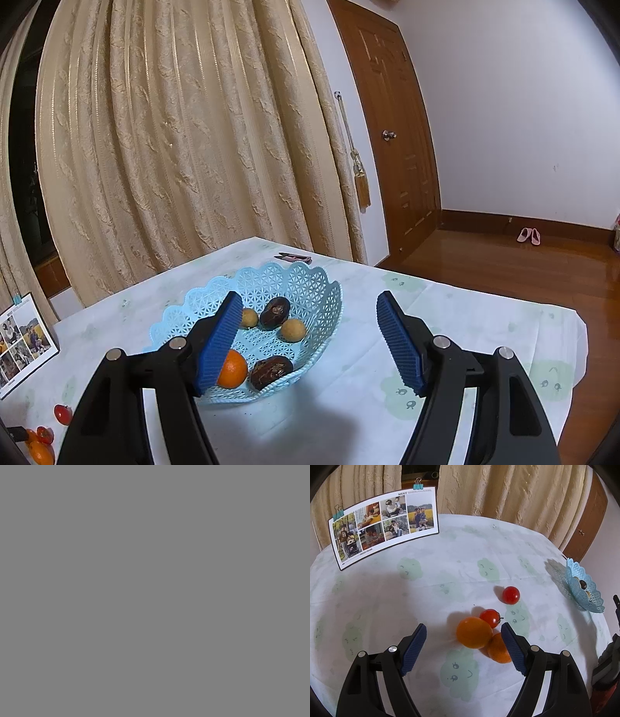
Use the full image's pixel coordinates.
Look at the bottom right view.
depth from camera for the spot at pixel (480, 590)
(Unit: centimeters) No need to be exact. About 20 centimeters.
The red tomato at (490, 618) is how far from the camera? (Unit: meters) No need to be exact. About 0.14 meters.
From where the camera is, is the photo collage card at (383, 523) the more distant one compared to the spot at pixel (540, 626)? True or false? True.
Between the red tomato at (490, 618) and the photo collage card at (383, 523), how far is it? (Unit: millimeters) About 299 millimeters.
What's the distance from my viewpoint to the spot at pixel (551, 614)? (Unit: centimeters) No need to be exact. About 19 centimeters.
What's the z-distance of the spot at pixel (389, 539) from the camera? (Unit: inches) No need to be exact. About 9 inches.
